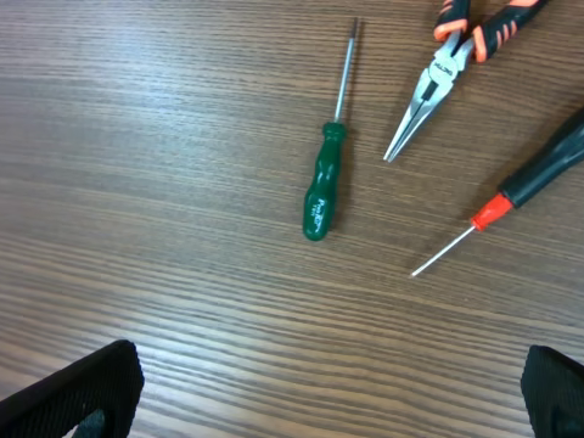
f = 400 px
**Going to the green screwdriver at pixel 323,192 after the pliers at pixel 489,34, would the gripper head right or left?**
left

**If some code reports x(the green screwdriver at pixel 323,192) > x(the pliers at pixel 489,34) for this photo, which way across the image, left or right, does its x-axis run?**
left

